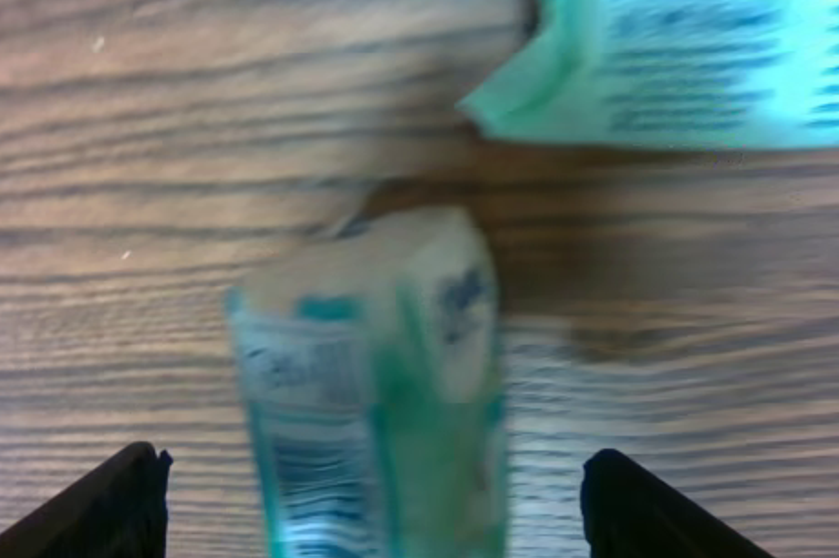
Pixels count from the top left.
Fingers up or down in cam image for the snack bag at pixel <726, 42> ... up
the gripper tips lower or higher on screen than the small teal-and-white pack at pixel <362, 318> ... lower
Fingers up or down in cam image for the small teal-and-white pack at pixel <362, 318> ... up
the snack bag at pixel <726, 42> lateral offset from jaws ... 44 mm to the right
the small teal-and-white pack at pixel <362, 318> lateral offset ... 3 mm to the left
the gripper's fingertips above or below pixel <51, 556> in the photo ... above
